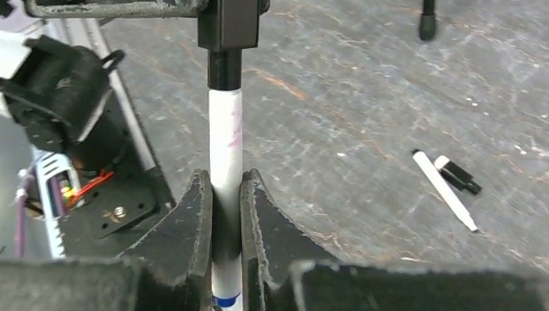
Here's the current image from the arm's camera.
Find the depth of the surface at (510,54). (in millimetres)
Answer:
Around 452mm.
What's the depth to the surface at (117,118), in millimetres?
Answer:
Around 505mm.
What's the depth to the surface at (196,264), in millimetres?
Answer:
Around 76mm.
Need depth of the surface at (367,109) from the camera. (in millimetres)
Answer:
Around 452mm.
